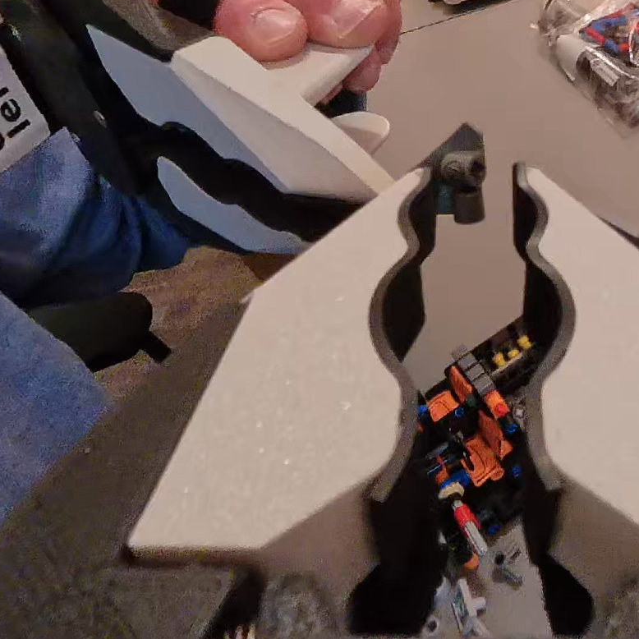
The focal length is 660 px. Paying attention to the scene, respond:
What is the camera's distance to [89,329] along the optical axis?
22.98 inches

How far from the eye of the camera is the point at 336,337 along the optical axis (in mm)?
90

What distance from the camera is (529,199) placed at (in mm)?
113

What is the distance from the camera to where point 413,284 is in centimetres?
10.5

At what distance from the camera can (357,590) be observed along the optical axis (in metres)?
0.307
